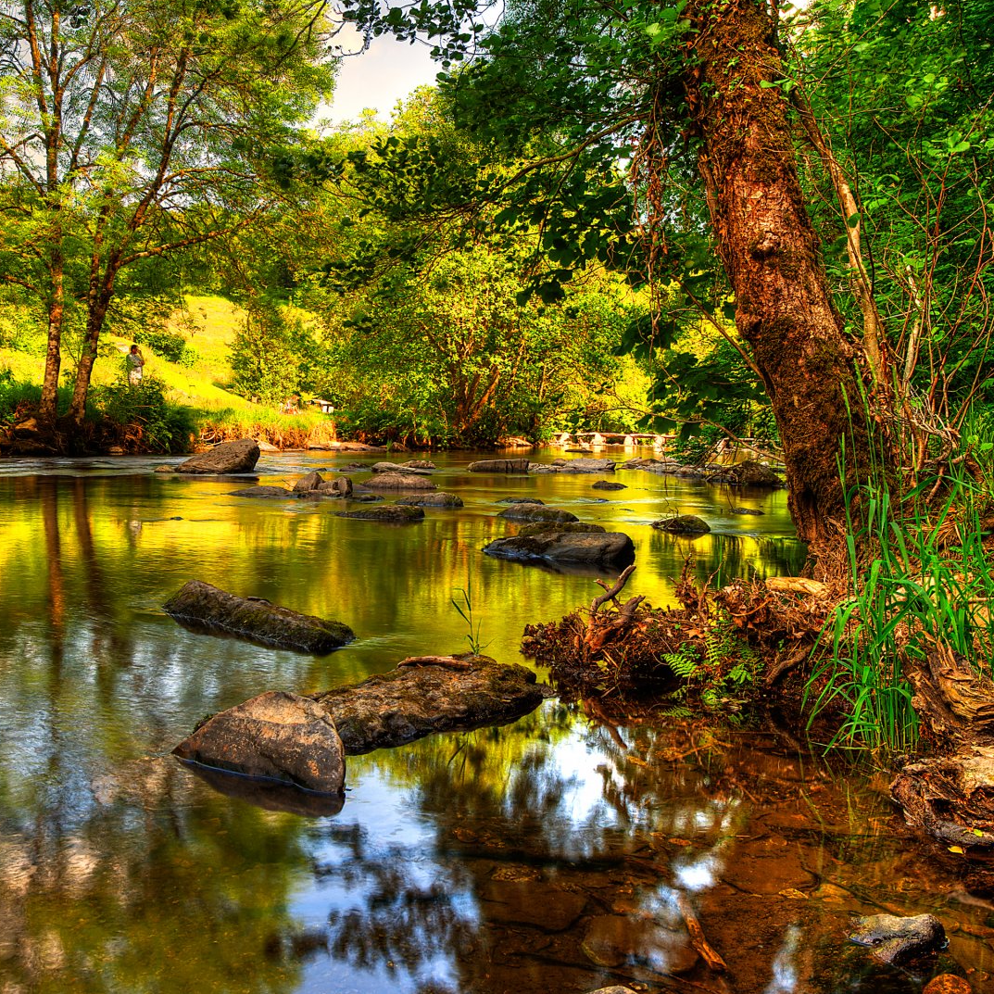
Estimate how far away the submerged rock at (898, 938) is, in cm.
218.2
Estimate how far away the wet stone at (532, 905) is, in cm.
248.0
